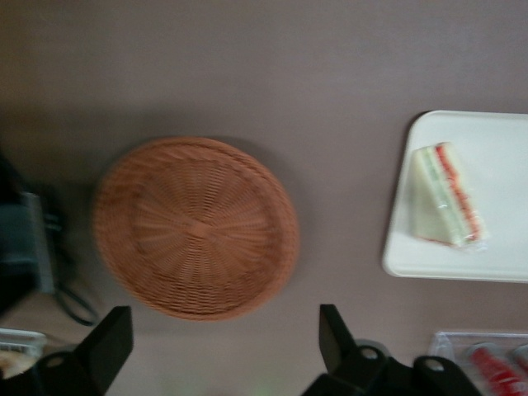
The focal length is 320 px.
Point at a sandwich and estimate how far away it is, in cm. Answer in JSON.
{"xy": [447, 195], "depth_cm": 42.6}
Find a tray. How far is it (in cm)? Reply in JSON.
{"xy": [494, 256], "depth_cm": 51.7}
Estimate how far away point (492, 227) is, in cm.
49.9
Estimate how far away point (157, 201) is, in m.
0.486
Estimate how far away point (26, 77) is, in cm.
43.7
